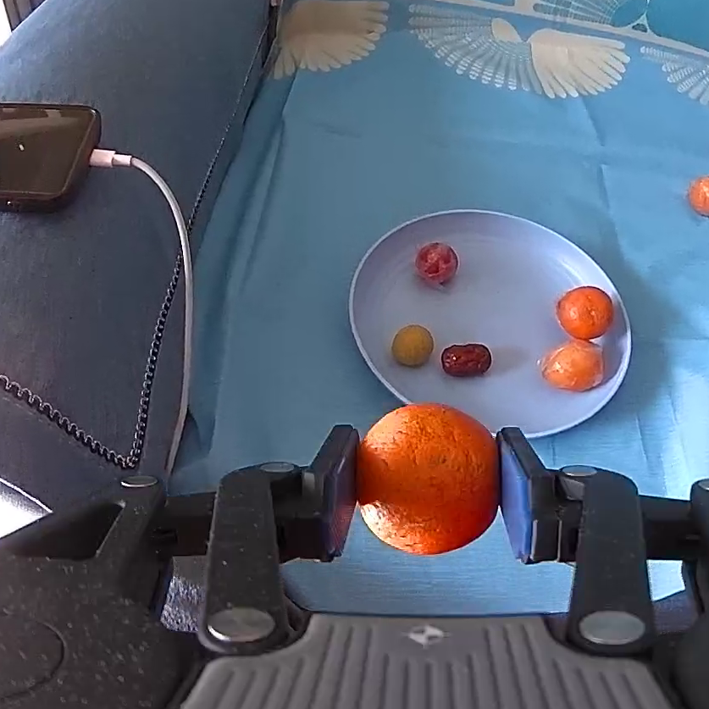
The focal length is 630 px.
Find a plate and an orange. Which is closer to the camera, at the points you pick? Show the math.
Plate: pixel (517, 268), depth ≈ 47.0 cm
Orange: pixel (428, 466), depth ≈ 12.9 cm
Compare the depths: 12.9 < 47.0
Answer: orange
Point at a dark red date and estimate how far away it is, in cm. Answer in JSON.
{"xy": [470, 359], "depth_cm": 39.8}
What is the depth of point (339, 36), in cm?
67.3
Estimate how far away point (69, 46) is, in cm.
35.1
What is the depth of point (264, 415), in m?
0.36
